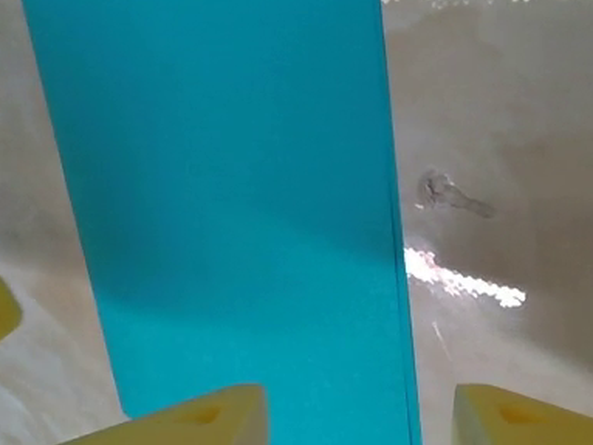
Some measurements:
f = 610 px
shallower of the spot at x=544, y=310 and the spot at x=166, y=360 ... spot at x=544, y=310
